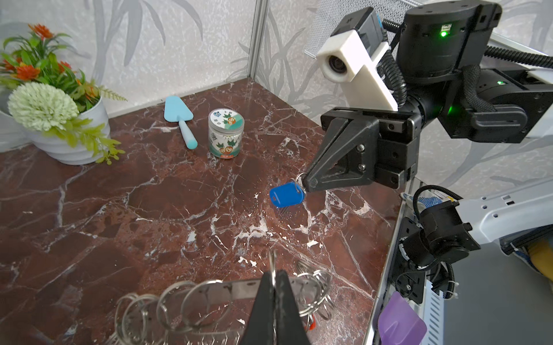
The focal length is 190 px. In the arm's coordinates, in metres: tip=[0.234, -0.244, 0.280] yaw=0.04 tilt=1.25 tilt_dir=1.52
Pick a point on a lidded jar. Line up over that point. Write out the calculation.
Lidded jar: at (225, 132)
Where the gripper would land: below the image
Gap right in the image ≈ -0.065 m
Gap up in the image ≈ 0.344 m
Image right, in the arm's axes = (cos(yaw), sin(yaw)) = (cos(0.04), sin(0.04)) = (0.999, 0.040)
Image up, in the arm's axes = (-sin(yaw), cos(yaw)) = (-0.040, 0.999)
Move = gap right × image right + gap up × image up = -0.065 × (0.999, 0.040) + 0.344 × (-0.040, 0.999) = (-0.079, 0.341) m
Target = tip + move = (0.234, -0.244) + (-0.079, 0.341) = (0.155, 0.097) m
Distance to move = √((-0.079)² + 0.341²) = 0.350 m
Lined up already (within 0.02 m)? 0.350 ≥ 0.02, so no
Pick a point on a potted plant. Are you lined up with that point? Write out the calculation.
Potted plant: at (60, 119)
Where the gripper would land: below the image
Gap right in the image ≈ -0.286 m
Gap up in the image ≈ 0.223 m
Image right, in the arm's axes = (cos(yaw), sin(yaw)) = (cos(0.04), sin(0.04)) = (0.999, 0.040)
Image up, in the arm's axes = (-sin(yaw), cos(yaw)) = (-0.040, 0.999)
Move = gap right × image right + gap up × image up = -0.286 × (0.999, 0.040) + 0.223 × (-0.040, 0.999) = (-0.295, 0.211) m
Target = tip + move = (0.234, -0.244) + (-0.295, 0.211) = (-0.061, -0.033) m
Distance to move = √((-0.295)² + 0.211²) = 0.363 m
Lined up (within 0.02 m)? 0.363 ≥ 0.02, so no
